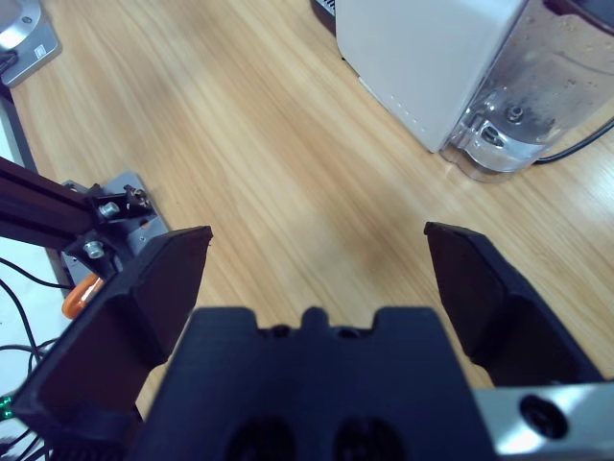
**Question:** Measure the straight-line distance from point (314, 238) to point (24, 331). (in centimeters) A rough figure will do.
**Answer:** 33 centimeters

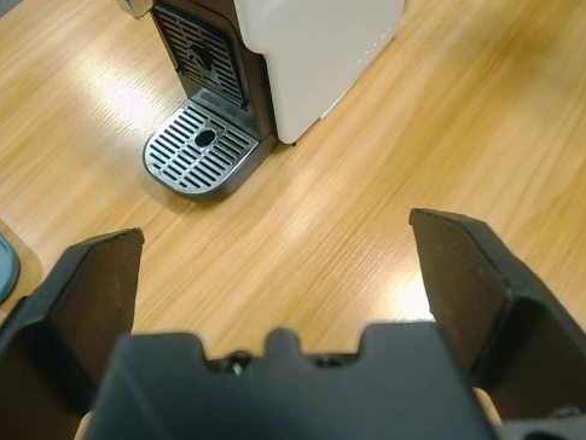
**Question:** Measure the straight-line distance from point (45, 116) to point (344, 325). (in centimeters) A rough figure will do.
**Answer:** 36 centimeters

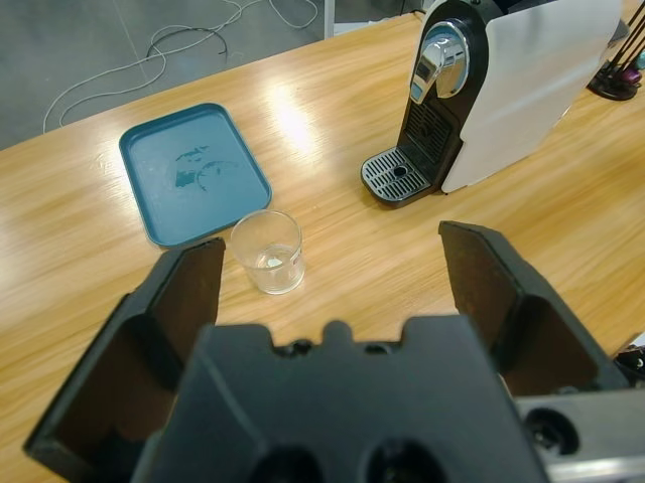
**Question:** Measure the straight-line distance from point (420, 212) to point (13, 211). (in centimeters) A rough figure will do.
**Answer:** 58 centimeters

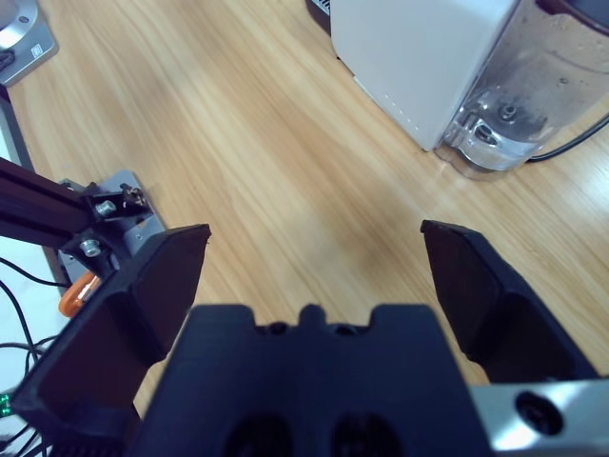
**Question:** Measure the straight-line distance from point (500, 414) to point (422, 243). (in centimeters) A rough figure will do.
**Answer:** 24 centimeters

